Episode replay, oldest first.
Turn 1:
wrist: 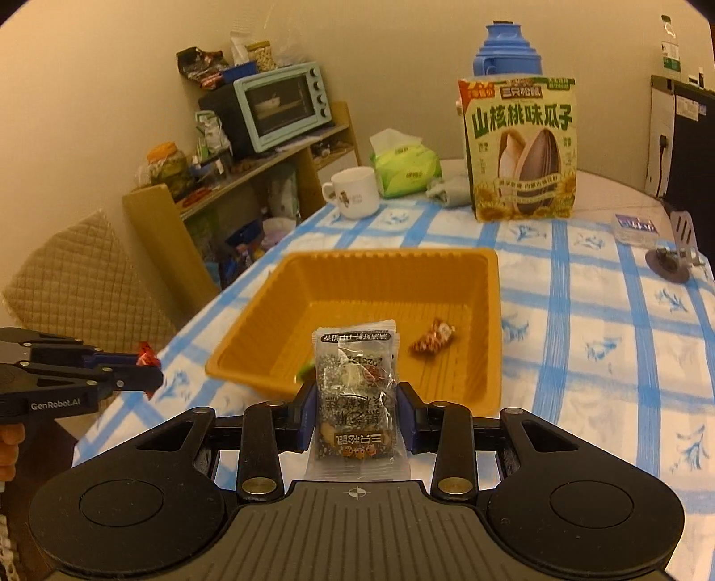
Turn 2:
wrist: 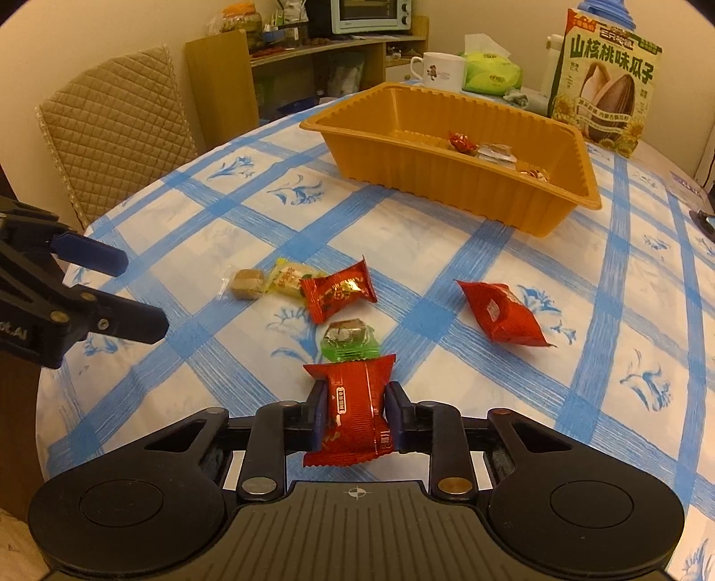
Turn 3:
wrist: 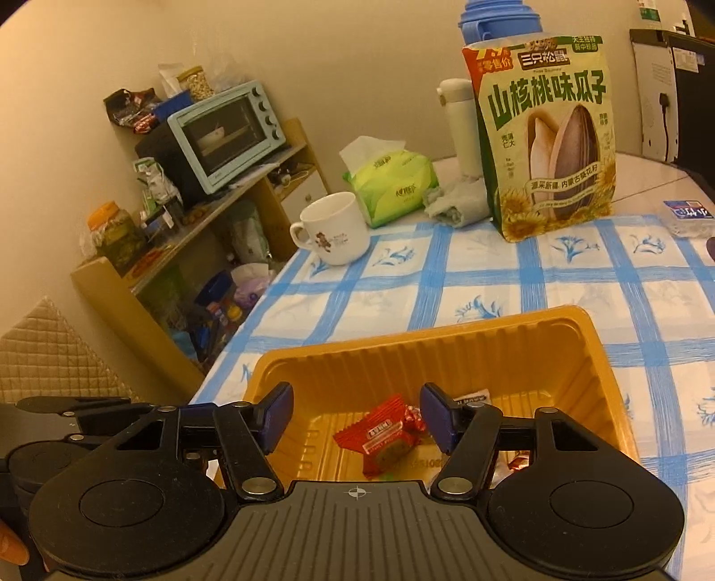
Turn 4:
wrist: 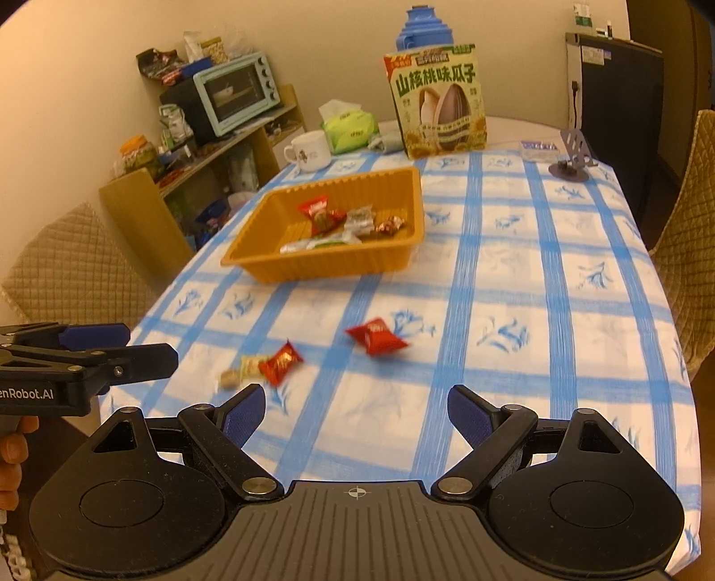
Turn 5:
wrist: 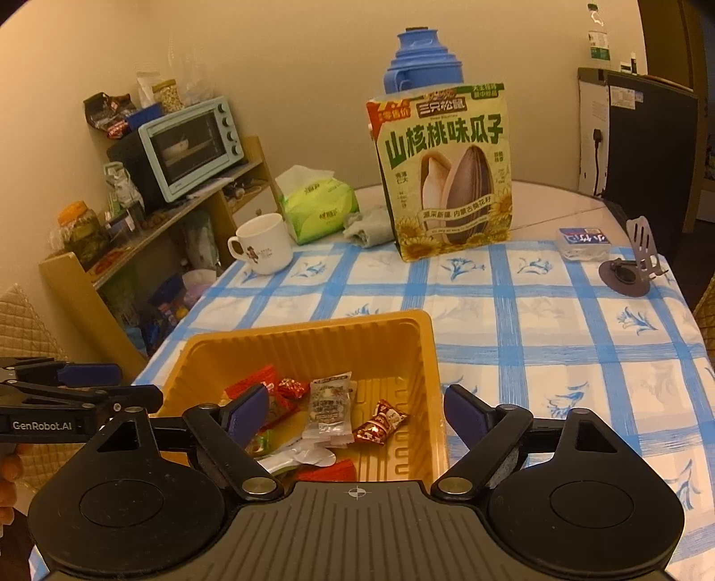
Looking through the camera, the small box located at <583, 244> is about 15.9in away.
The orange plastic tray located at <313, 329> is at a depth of 13.0in.
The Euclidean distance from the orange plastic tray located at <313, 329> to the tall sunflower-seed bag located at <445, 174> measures 11.0in.
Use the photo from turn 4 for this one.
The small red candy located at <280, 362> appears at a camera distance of 14.0in.
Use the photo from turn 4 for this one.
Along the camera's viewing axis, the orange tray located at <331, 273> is 17.7in out.
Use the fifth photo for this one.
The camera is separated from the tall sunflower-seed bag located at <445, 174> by 16.7in.
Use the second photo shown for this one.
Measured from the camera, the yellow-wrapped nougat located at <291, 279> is 8.9in away.
